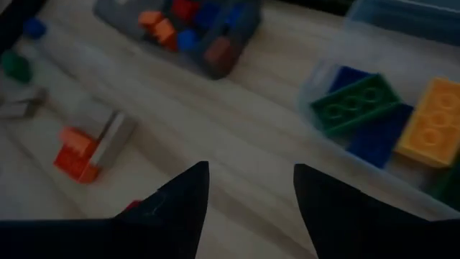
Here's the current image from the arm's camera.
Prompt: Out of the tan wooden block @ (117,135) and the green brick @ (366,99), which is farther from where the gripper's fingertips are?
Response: The tan wooden block

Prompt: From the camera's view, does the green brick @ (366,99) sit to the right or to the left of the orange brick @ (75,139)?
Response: Right

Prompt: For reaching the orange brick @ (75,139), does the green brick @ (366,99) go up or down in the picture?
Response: Down

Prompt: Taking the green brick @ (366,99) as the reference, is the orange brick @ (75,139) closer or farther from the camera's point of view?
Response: Farther

